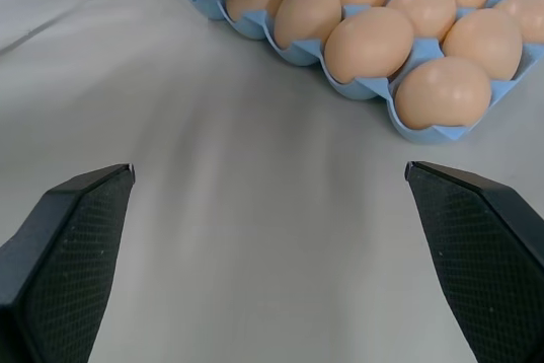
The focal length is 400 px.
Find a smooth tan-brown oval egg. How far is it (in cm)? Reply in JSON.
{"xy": [447, 91], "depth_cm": 19.9}
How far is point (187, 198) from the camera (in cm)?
20.3
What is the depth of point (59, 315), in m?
0.063
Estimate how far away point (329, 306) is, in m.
0.162
